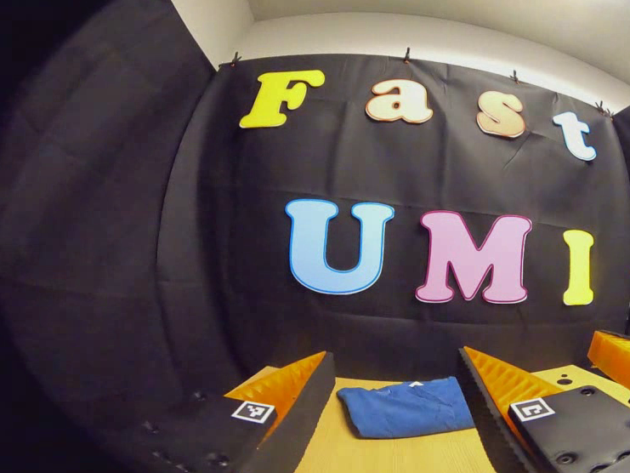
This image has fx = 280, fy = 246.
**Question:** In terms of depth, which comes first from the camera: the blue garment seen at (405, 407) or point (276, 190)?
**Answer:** the blue garment seen at (405, 407)

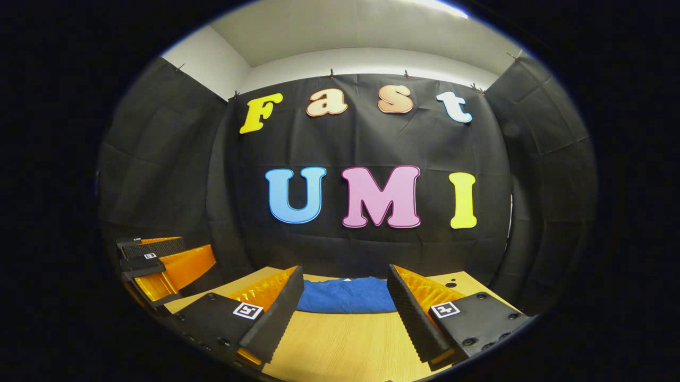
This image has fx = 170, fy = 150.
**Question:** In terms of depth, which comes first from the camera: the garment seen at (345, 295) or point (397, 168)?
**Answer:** the garment seen at (345, 295)

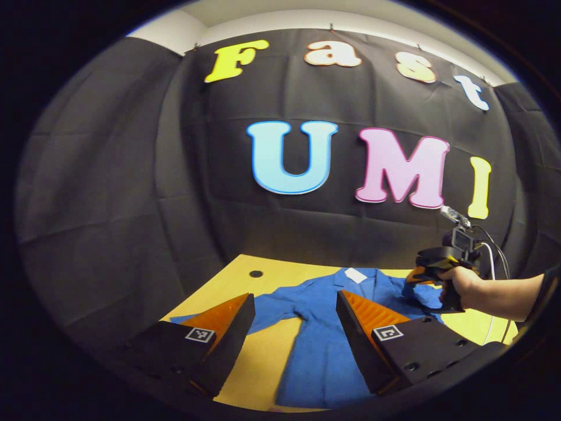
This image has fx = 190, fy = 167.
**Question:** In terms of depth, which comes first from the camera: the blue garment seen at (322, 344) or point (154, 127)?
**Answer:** the blue garment seen at (322, 344)

